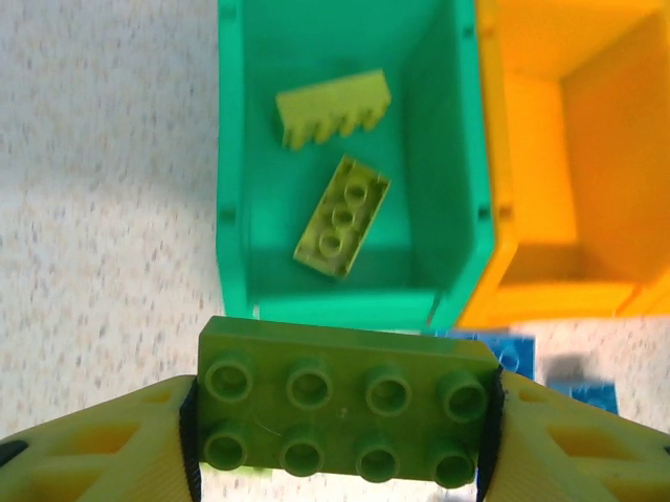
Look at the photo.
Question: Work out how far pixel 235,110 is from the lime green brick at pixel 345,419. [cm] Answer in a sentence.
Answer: The distance of pixel 235,110 from the lime green brick at pixel 345,419 is about 13 cm.

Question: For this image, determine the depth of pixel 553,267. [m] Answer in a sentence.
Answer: The distance between the lens and pixel 553,267 is 0.27 m.

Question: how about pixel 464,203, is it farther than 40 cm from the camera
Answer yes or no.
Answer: no

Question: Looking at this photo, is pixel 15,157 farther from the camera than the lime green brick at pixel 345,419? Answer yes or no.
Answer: yes

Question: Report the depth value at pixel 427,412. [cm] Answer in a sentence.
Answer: From the lens, pixel 427,412 is about 8 cm away.

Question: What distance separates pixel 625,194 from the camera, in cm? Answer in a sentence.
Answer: In this image, the depth of pixel 625,194 is roughly 24 cm.

